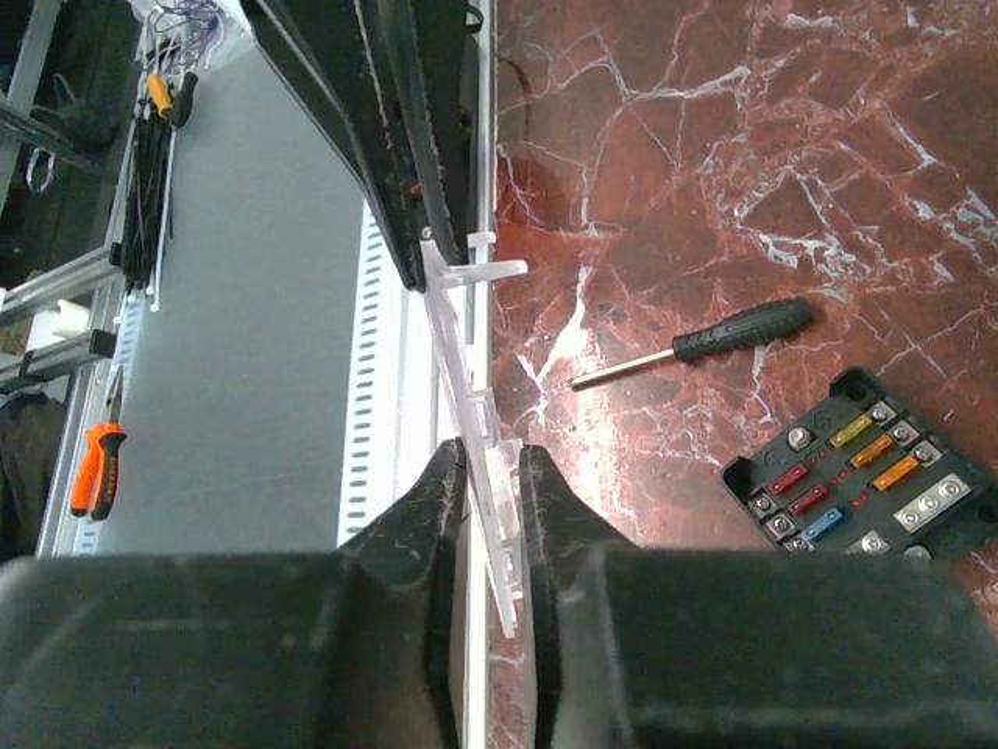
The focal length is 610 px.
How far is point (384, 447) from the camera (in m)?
0.454
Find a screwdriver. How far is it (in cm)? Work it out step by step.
Location: (771, 320)
Edge pixels: (569, 384), (810, 309)
Size in pixels = √((810 − 569)² + (384 − 309)²) = 252 px
Physical size ≈ 14.3 cm
Depth = focal length × physical size ÷ size in pixels = 610 × 14.3 ÷ 252 = 34.6 cm
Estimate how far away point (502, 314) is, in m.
0.434
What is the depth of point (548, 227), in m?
0.435
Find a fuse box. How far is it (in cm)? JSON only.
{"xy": [861, 476], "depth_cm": 27.4}
